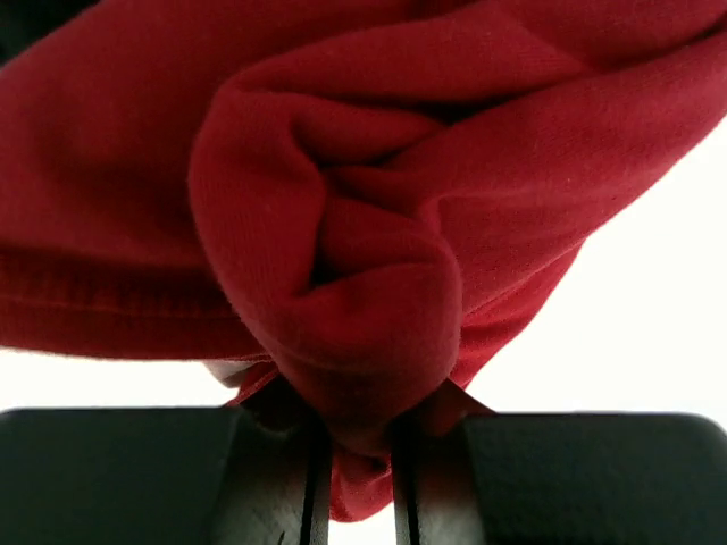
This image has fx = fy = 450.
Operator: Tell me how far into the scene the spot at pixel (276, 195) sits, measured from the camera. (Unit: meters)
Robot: roughly 0.094m
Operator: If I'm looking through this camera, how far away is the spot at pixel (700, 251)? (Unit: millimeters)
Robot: roughly 266mm
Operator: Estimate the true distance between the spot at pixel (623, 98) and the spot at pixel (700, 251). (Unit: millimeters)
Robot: roughly 216mm
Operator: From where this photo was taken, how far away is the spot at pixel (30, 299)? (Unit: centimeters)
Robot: roughly 10.5cm
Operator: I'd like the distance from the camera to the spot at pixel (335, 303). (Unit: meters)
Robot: roughly 0.090m
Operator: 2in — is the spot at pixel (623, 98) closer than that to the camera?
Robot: no
